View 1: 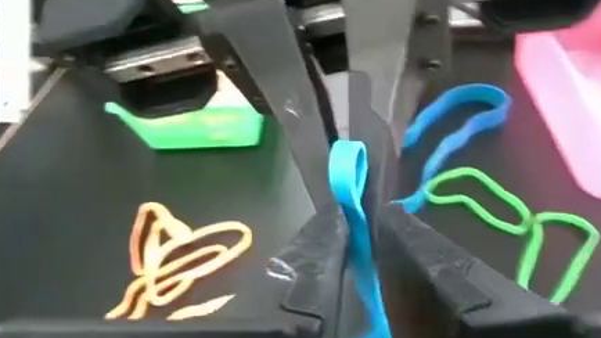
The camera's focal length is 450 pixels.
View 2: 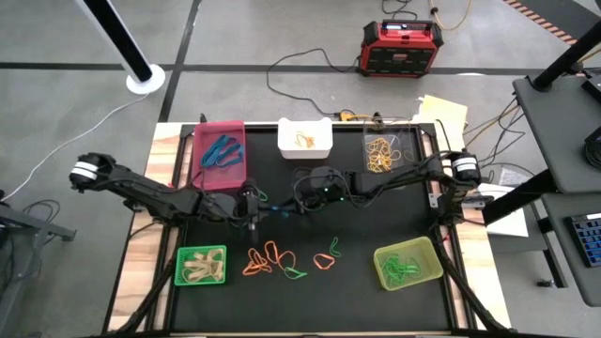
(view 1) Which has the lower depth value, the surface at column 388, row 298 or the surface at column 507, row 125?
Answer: surface at column 388, row 298
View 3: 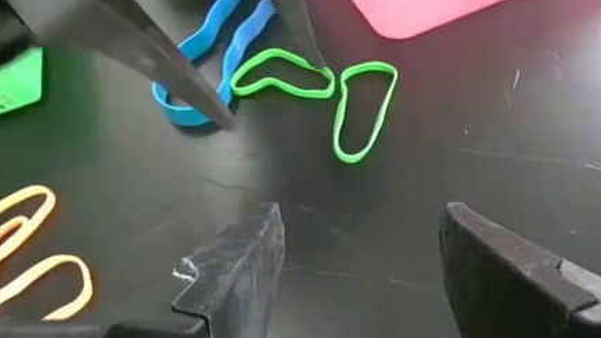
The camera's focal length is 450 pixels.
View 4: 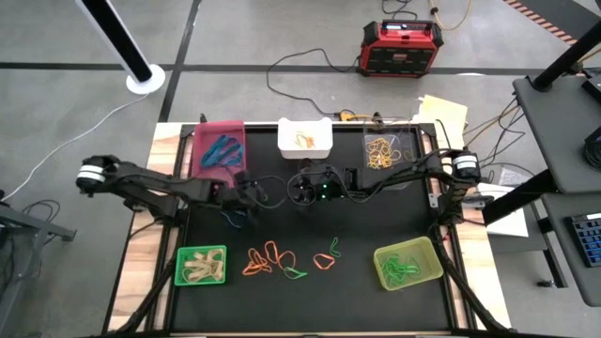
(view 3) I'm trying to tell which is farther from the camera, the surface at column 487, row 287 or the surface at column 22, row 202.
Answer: surface at column 22, row 202
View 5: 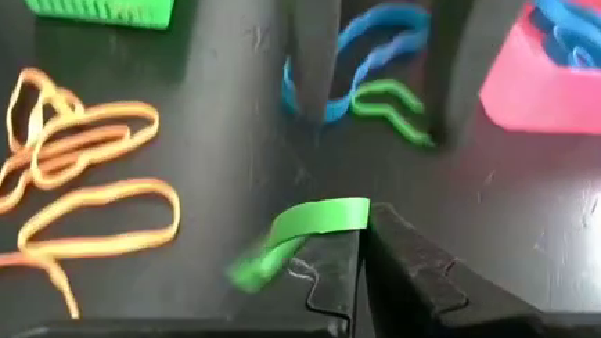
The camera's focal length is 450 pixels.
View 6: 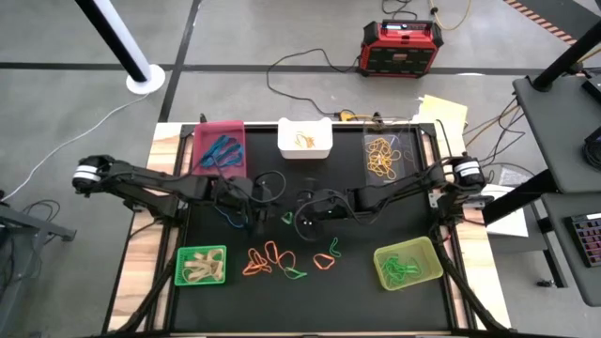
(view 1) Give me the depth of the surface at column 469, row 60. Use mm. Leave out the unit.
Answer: 409
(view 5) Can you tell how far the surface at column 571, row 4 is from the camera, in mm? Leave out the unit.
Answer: 401
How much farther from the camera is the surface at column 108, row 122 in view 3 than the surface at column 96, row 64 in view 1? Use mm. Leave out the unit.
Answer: 138
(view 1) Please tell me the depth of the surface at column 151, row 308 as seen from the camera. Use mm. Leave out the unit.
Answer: 286
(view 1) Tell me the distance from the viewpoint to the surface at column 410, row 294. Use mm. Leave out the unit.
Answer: 79
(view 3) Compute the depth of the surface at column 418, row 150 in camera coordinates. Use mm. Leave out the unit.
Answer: 251
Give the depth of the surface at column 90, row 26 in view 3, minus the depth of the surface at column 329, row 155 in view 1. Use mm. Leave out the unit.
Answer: 32
